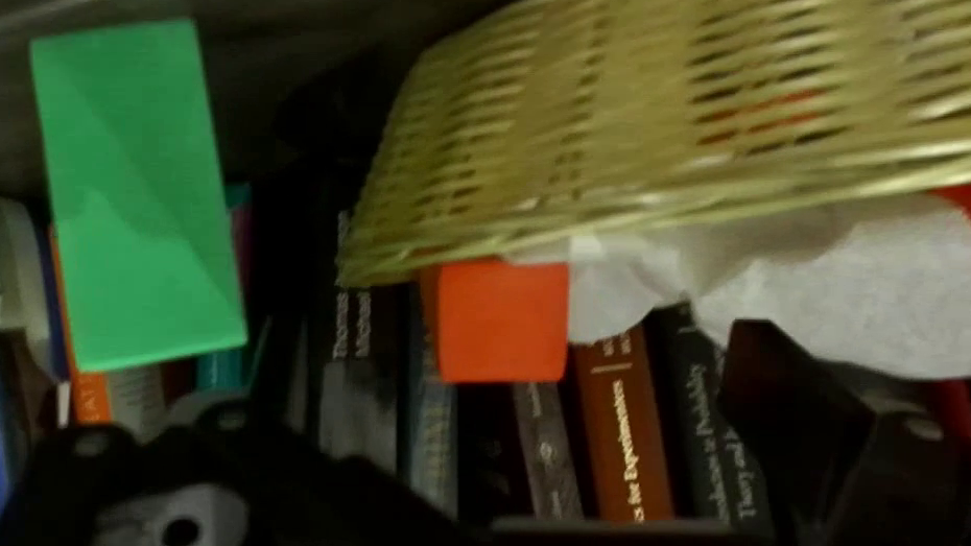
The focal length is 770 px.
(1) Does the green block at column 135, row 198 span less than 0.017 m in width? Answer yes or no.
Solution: no
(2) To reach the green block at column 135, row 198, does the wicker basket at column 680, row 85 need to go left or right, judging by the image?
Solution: left
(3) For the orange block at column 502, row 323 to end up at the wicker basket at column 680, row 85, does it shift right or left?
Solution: right
